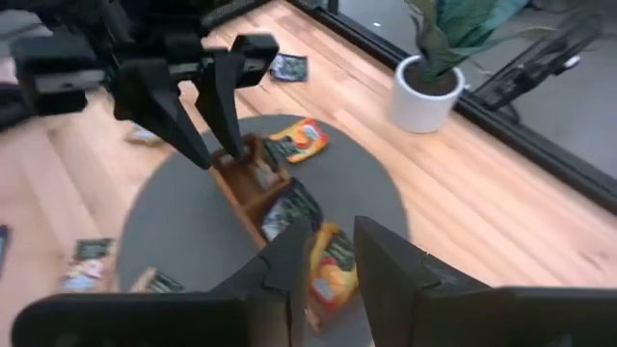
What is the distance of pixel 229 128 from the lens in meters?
0.229

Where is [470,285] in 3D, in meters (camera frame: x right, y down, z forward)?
(0.032, 0.022, 0.061)

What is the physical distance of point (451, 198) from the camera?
16.86 inches

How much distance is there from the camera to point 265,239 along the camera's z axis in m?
0.362

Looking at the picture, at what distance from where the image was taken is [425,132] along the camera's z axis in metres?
0.488

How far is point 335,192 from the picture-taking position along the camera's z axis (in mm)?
433

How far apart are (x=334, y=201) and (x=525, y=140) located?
1.001 feet

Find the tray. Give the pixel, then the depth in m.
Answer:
(253, 188), 0.430 m

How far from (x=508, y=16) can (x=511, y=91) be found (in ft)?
3.889

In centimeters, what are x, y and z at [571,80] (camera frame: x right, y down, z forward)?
(150.3, -53.8, 174.8)

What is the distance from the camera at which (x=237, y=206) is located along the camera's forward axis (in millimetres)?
372

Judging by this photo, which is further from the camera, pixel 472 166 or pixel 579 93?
pixel 579 93

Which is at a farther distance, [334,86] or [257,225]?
[334,86]

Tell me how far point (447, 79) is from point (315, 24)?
31.7 centimetres

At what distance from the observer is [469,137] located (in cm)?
48.3

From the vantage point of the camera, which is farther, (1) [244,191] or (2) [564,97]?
(2) [564,97]

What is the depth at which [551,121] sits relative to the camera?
1.595 metres

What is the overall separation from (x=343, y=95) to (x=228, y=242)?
30.6 centimetres
